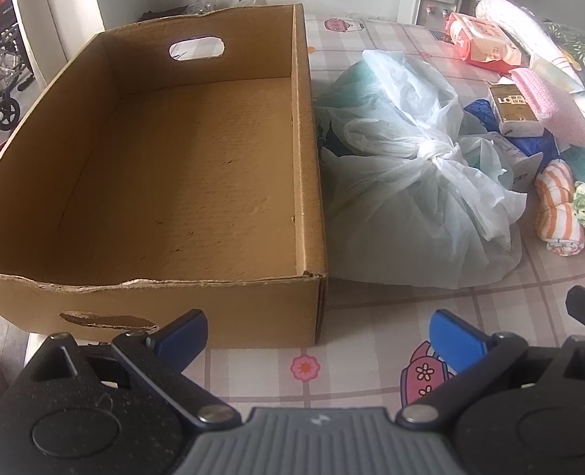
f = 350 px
[request] If I'm looking through this camera, how far away is the point at (x=445, y=38)? A rough figure will do.
[reply] 56cm
[request] The point at (x=172, y=302) or the point at (x=375, y=327), which one's closer?
[reply] the point at (x=172, y=302)
[request] Which is closest to the camera between the point at (x=356, y=55) and the point at (x=29, y=320)?
[reply] the point at (x=29, y=320)
